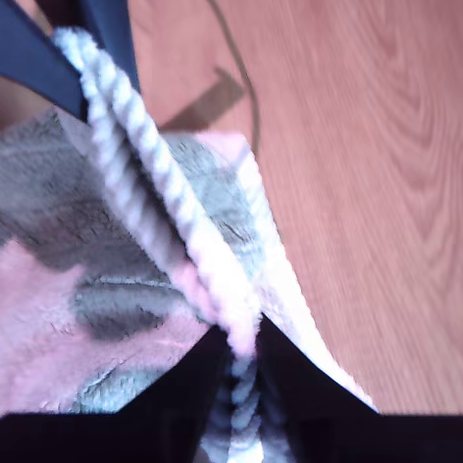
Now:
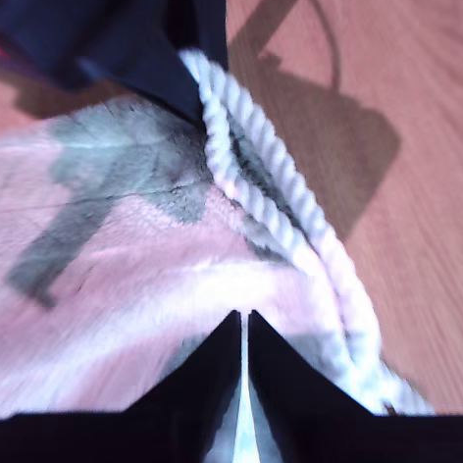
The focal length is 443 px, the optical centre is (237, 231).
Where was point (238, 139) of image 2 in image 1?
moved
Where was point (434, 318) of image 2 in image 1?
[375, 321]
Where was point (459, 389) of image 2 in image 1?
[392, 380]
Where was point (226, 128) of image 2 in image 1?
moved
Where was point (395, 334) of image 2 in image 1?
[344, 332]
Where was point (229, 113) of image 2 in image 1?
moved
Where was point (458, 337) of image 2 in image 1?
[393, 338]
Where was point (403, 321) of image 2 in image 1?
[351, 321]
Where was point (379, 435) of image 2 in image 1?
on the gripper
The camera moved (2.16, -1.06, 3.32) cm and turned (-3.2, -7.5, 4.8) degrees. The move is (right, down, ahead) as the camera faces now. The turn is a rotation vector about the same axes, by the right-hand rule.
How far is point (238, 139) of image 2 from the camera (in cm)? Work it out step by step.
Same point in image 1: it moved, so can't triangulate
Estimated depth ≈ 14.5 cm
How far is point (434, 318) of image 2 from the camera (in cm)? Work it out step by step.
Same point in image 1: (375, 321)
Lens distortion: small
Without the rotation = (375, 321) rotated by (3.2, 7.5, -4.8) degrees = (447, 285)
Parallax in y = 285 − 318 = -33 px
Pixels from centre = 285 − 231 = 54 px
Depth = (focal length × move down − pixels from centre × move ahead) ÷ parallax = (443 × (-1.06) − 54 × 3.32) ÷ (-33) = (-469.58 − 179.28) ÷ (-33) = -648.86 ÷ (-33) = 19.7 cm
